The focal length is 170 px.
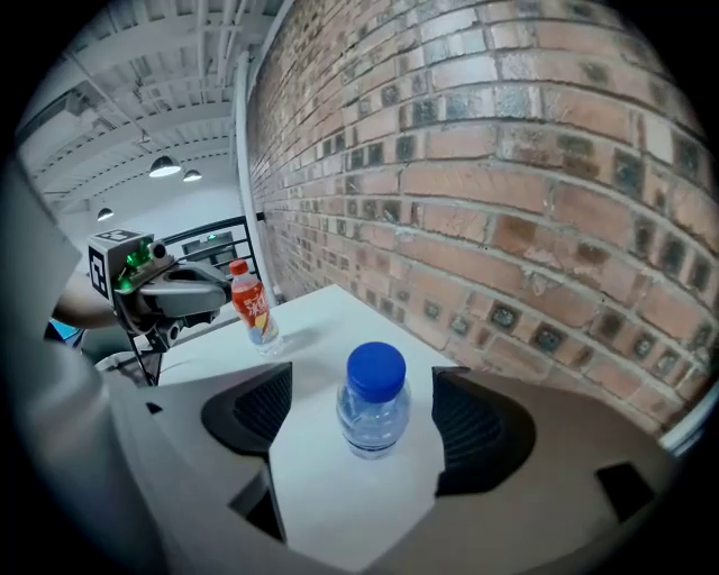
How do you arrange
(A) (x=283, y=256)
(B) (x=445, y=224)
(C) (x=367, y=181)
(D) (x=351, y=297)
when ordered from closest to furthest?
(B) (x=445, y=224) < (C) (x=367, y=181) < (D) (x=351, y=297) < (A) (x=283, y=256)

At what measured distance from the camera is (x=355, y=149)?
34.7 centimetres

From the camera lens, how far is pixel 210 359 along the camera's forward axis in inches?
12.07

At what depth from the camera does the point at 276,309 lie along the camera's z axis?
0.493 m

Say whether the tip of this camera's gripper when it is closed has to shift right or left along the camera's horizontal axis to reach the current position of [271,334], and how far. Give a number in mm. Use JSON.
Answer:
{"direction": "left", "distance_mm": 172}

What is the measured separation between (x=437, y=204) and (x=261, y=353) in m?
0.448

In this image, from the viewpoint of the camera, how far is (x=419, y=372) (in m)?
0.301

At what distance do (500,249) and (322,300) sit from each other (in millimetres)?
476

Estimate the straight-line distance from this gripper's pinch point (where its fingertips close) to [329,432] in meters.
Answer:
0.210

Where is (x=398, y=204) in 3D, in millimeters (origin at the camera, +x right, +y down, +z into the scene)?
(77, -153, 314)

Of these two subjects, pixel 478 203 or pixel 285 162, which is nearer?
pixel 478 203

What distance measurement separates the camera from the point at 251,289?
10.18 inches

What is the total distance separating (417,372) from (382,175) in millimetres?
406

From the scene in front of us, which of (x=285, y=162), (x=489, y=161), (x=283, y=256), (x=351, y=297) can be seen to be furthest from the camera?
(x=283, y=256)

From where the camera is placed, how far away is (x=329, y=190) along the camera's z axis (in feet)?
1.582

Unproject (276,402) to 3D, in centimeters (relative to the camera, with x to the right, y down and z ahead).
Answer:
(-3.8, 5.6, 6.4)

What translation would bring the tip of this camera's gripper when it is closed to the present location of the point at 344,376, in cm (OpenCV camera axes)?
(-2.2, 12.9, 19.3)

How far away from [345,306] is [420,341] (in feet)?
0.784

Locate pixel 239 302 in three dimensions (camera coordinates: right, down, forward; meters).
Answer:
(-0.204, 0.035, 0.252)

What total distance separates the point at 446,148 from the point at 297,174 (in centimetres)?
64.8

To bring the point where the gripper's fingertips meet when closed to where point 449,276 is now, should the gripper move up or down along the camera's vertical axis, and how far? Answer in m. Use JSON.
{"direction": "up", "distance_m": 0.062}

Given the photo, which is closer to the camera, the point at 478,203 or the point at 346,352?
the point at 478,203

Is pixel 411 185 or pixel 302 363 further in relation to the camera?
pixel 302 363

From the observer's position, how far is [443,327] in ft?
1.045

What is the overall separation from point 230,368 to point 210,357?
0.269 feet

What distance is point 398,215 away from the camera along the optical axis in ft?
1.060

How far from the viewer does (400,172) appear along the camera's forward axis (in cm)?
28.3
